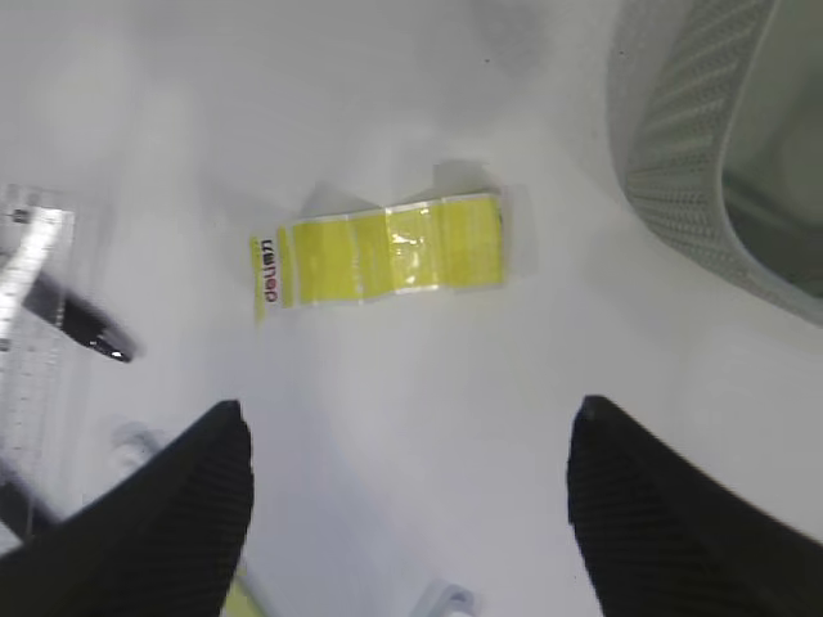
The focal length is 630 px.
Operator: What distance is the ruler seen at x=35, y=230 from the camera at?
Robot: 25.4 cm
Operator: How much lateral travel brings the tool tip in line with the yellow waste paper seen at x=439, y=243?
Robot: right: 1.5 cm
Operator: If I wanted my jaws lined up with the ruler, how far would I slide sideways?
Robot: left: 14.6 cm
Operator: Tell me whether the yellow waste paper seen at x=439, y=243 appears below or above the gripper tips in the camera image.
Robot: above
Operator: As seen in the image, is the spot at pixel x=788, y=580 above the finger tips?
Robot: no
